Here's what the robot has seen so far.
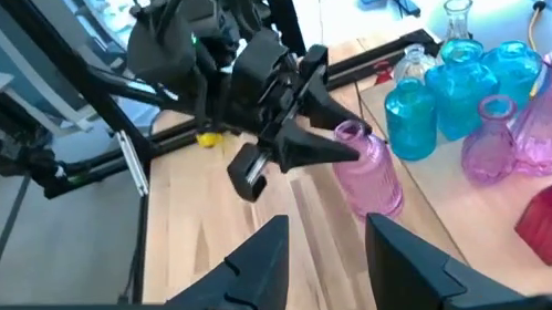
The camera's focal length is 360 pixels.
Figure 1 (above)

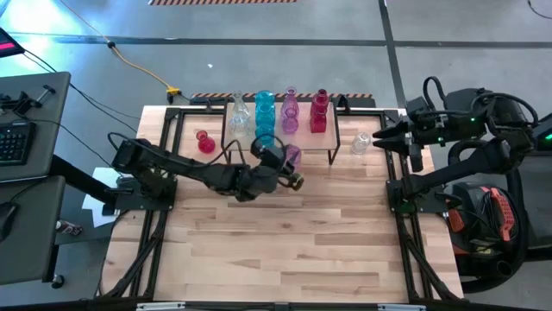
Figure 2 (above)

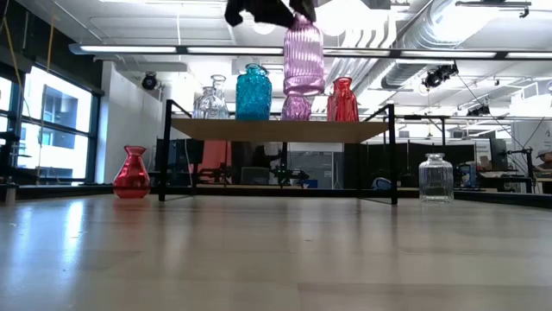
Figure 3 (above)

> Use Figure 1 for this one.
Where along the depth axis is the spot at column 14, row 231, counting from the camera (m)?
2.30
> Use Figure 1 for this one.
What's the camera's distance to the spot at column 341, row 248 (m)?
0.59
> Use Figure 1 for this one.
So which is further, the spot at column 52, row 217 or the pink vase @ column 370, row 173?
spot at column 52, row 217
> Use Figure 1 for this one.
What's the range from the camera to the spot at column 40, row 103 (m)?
2.03
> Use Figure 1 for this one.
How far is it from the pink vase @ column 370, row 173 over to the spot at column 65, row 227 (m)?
2.29
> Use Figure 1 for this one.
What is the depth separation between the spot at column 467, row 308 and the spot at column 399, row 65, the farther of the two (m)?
0.59
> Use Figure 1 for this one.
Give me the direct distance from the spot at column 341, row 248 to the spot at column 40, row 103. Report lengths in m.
2.06
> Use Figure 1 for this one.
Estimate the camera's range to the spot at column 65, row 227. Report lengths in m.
2.16
